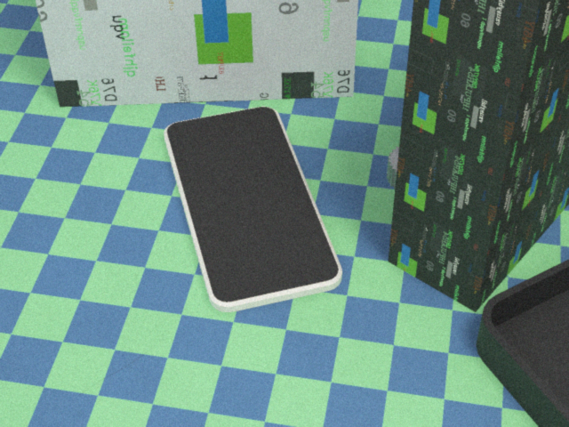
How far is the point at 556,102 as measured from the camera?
496 millimetres

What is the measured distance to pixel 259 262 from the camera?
0.577 meters

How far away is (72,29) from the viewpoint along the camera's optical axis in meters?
0.640

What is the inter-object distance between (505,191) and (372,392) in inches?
4.93

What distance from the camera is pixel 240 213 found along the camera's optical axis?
0.604m

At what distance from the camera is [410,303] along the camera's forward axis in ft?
1.858

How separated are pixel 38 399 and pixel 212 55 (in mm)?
255

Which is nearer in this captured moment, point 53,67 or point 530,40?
point 530,40

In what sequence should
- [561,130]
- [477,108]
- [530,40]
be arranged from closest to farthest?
[530,40], [477,108], [561,130]

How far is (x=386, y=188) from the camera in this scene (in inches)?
24.78

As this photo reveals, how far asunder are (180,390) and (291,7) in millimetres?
253

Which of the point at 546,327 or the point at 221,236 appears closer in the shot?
the point at 546,327

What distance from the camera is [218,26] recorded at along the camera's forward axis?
2.108 feet

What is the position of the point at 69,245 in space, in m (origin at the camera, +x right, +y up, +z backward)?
(-0.128, -0.019, -0.599)

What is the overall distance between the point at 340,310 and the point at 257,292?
0.047 metres

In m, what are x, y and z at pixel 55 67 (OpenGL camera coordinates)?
(-0.150, 0.096, -0.661)

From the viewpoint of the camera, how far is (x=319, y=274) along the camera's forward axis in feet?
1.873
